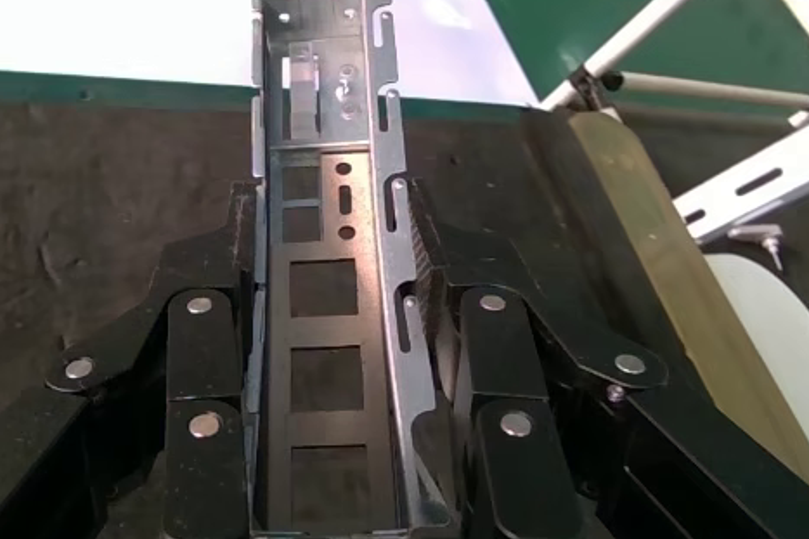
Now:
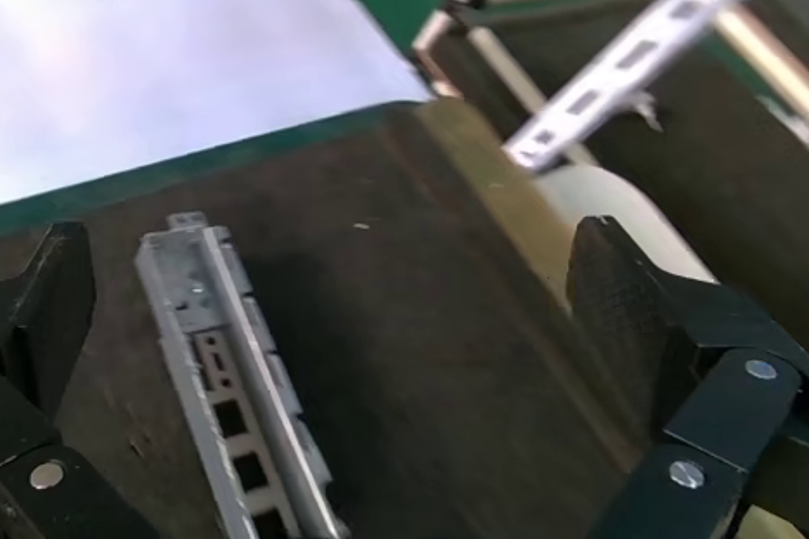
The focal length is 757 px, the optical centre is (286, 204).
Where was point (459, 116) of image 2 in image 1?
[620, 140]
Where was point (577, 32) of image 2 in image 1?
[711, 142]
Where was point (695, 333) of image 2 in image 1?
on the gripper
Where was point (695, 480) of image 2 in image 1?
on the gripper
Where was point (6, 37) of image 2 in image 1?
out of view
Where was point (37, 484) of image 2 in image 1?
on the gripper
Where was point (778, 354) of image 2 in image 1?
on the gripper
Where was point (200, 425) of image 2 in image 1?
hidden
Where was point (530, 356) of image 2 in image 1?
hidden
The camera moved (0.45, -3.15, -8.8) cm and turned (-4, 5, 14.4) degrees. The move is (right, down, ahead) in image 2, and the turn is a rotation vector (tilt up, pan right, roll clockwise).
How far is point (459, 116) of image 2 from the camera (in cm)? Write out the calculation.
In image 1: (620, 140)
Lens distortion: small
Without the rotation = (620, 140) rotated by (4, -5, -14.4) degrees = (516, 18)
Parallax in y = 18 - 116 = -98 px
Pixels from centre = 18 - 204 = -186 px
Depth = (focal length * move down - pixels from centre * move ahead) / parallax = (757 * (-3.15) - (-186) * (-8.8)) / (-98) = (-2384.55 - 1636.8) / (-98) = -4021.35 / (-98) = 41.0 cm
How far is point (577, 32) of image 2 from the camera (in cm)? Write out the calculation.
In image 1: (711, 142)
Lens distortion: small
Without the rotation = (711, 142) rotated by (4, -5, -14.4) degrees = (599, 0)
Parallax in y = 0 - 32 = -32 px
Pixels from centre = 0 - 204 = -204 px
Depth = (focal length * move down - pixels from centre * move ahead) / parallax = (757 * (-3.15) - (-204) * (-8.8)) / (-32) = (-2384.55 - 1795.2) / (-32) = -4179.75 / (-32) = 130.6 cm
